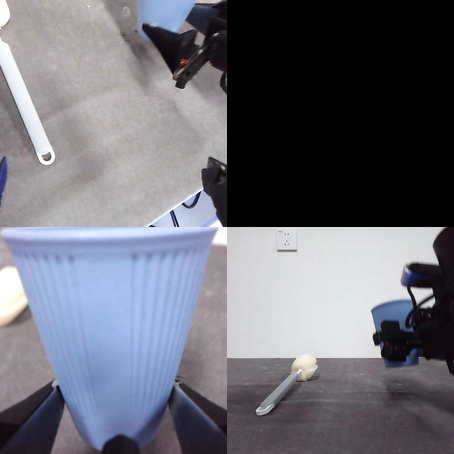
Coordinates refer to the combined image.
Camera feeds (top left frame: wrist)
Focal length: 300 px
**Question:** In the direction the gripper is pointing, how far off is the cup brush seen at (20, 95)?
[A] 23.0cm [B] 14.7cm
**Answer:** [A] 23.0cm

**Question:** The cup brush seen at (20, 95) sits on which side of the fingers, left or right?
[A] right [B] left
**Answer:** [B] left

